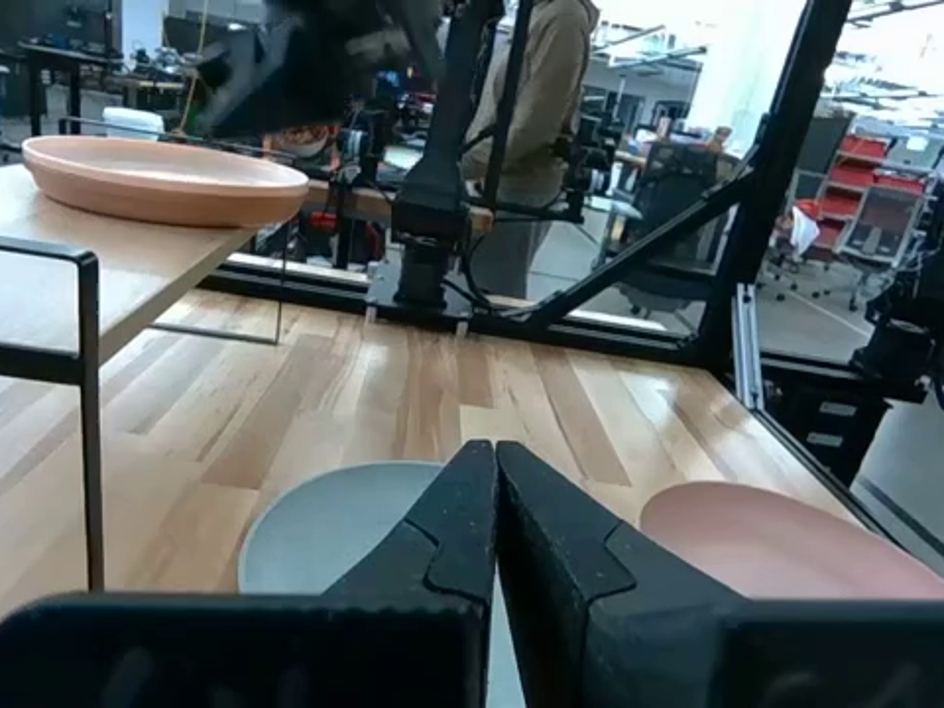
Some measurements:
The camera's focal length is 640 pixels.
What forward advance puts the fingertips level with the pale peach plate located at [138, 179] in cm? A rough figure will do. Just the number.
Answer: 31
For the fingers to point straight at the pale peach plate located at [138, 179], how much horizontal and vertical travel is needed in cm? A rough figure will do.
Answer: left 20 and up 3
